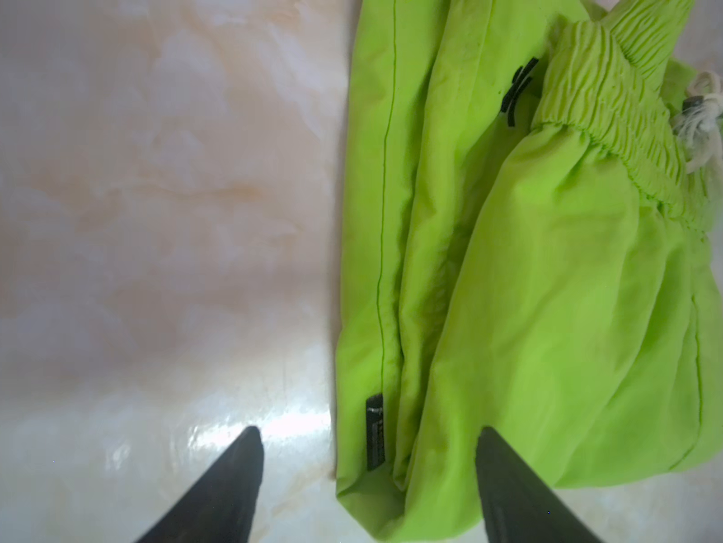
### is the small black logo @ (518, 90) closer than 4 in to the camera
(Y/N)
N.

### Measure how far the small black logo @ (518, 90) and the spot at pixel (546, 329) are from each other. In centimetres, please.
11.0 cm.

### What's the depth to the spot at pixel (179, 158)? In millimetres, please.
117 mm.

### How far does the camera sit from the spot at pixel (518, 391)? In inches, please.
4.9 in.

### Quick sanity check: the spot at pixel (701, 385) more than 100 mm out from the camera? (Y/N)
Y.

